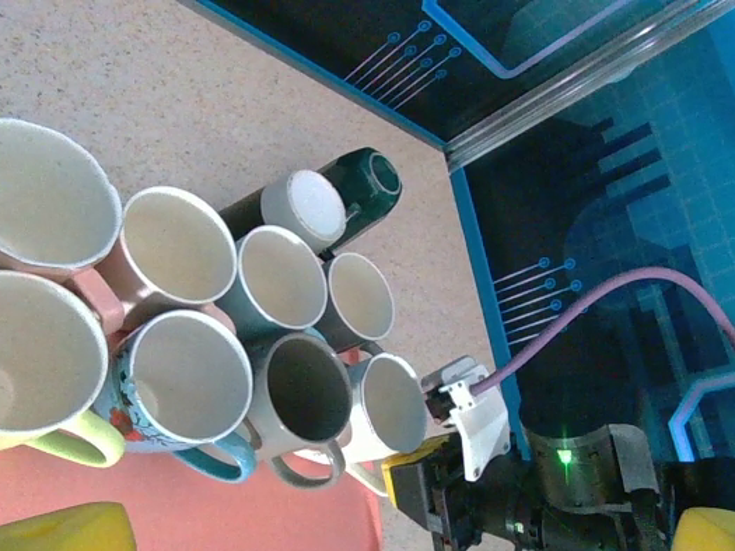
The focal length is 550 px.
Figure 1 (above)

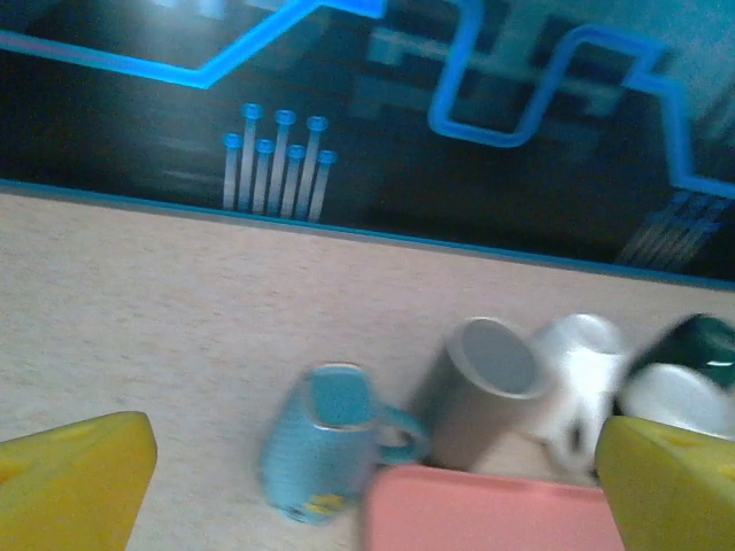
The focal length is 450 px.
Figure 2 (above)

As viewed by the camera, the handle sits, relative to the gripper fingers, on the right.
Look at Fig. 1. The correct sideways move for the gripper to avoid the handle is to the right.
